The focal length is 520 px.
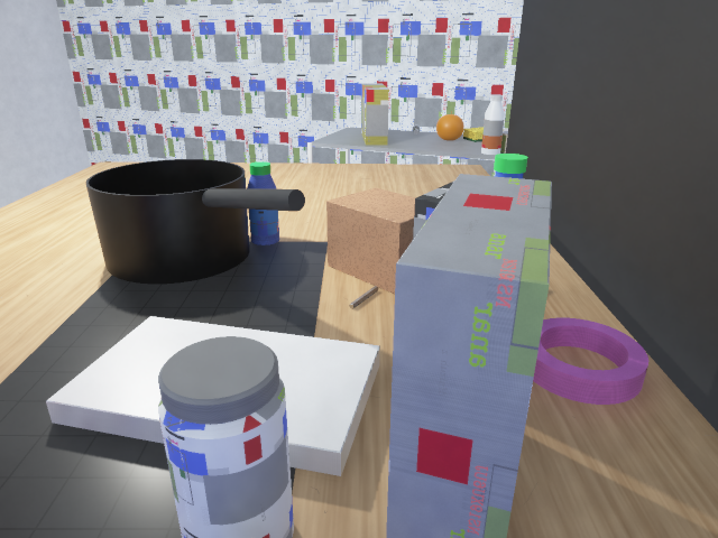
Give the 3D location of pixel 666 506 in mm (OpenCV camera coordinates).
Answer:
(205, 158, 348)

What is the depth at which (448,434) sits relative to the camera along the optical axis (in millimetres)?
238

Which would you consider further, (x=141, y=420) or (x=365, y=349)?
(x=365, y=349)

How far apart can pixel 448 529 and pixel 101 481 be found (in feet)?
0.812

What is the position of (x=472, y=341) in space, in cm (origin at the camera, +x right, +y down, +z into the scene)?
(4.7, 3.0, 21.5)

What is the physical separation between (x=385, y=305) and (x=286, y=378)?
0.652ft

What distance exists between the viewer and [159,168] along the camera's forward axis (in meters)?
0.779

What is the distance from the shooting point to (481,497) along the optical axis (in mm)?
245

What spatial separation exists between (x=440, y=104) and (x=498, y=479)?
8.604 feet

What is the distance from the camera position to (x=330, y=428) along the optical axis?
0.381 metres

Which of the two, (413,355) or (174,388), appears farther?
(174,388)

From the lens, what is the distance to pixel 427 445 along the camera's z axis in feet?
0.800

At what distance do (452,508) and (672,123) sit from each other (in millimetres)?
528

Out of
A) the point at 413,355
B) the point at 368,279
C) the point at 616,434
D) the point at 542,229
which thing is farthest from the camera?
the point at 368,279

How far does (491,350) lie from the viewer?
0.214 m

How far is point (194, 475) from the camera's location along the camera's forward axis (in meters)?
0.260

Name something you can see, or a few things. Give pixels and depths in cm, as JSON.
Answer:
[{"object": "pot", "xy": [177, 221], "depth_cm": 62.6}, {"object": "bottle", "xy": [263, 219], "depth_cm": 76.1}, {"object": "box", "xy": [369, 234], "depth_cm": 63.3}]

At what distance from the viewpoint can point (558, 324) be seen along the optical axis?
1.705 feet
